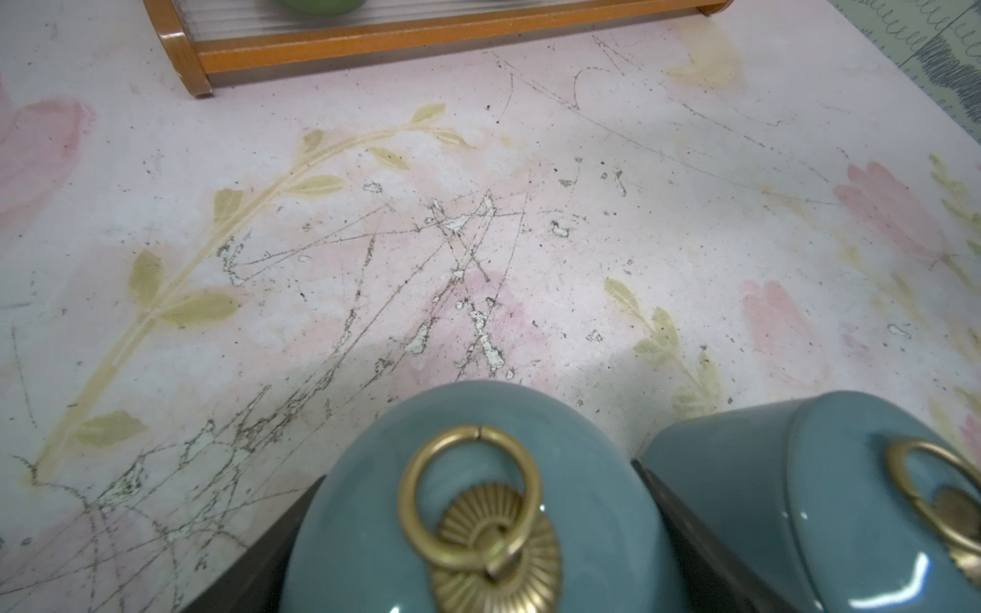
- What lateral offset separates the blue canister seen at (x=420, y=535) from the gripper's fingertips, in cm? Answer in a sentence.
- That's 1.0 cm left.
